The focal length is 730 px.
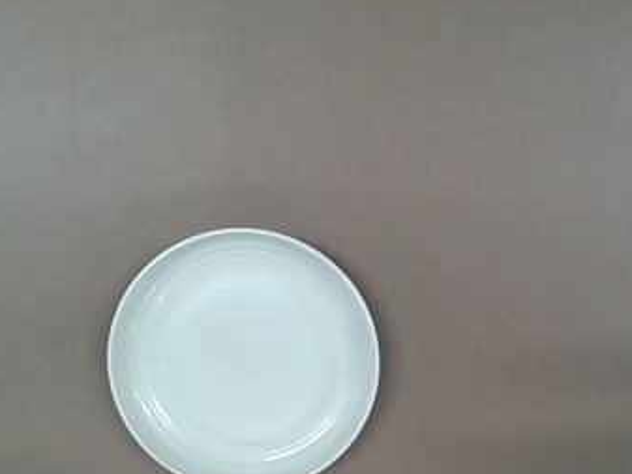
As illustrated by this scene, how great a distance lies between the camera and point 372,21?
53.8 cm

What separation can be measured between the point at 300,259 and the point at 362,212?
58 millimetres

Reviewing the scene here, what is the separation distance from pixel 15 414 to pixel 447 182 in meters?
0.38

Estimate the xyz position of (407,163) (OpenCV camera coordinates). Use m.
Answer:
(0.068, -0.053, 0.540)

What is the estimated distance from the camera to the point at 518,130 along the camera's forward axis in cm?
53.5

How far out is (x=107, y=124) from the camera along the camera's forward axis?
55.1 cm

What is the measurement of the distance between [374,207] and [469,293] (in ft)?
0.32

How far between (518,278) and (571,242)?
4.7 cm

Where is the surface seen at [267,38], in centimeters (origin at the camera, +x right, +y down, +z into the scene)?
(-3.4, -14.2, 54.2)

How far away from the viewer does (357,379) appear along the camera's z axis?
53.4 cm

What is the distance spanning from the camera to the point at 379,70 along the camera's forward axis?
539mm

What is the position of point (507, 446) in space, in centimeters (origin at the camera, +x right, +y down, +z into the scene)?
(14.9, 16.3, 54.5)

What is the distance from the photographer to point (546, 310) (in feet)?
1.77

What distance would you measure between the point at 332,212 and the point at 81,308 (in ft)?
0.67

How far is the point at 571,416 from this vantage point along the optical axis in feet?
1.78

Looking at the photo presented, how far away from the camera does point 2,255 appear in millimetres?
559

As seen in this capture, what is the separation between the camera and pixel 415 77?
1.764 feet
